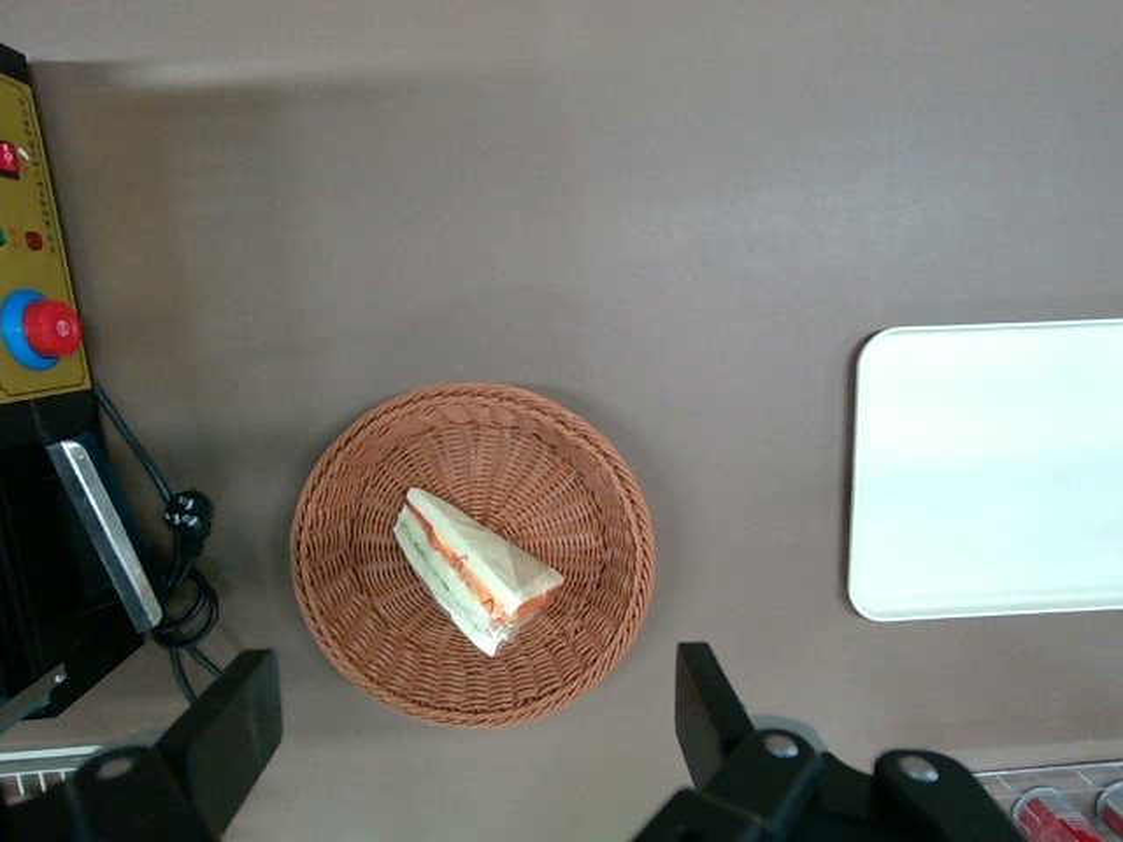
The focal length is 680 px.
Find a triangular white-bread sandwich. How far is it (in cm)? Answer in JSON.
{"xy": [488, 586], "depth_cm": 49.2}
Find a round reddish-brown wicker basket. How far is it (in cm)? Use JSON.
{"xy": [500, 451], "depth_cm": 57.1}
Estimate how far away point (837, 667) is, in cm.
63.1
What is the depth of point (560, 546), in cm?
58.6
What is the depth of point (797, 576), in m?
0.614
